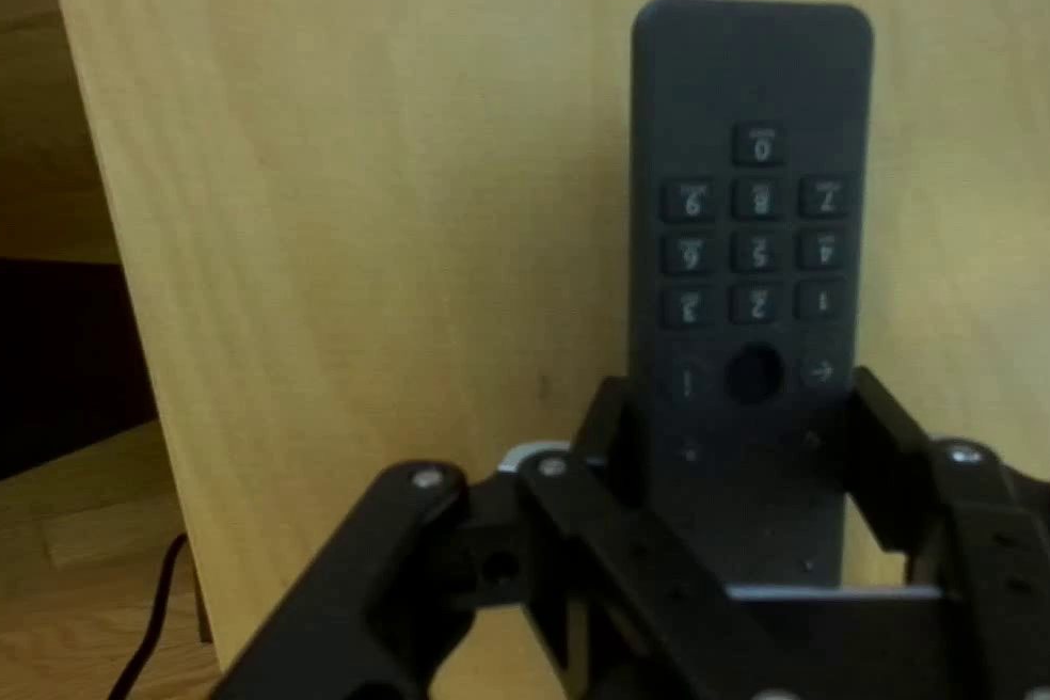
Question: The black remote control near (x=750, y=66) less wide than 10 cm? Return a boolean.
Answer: true

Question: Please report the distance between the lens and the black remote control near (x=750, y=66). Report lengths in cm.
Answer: 14 cm

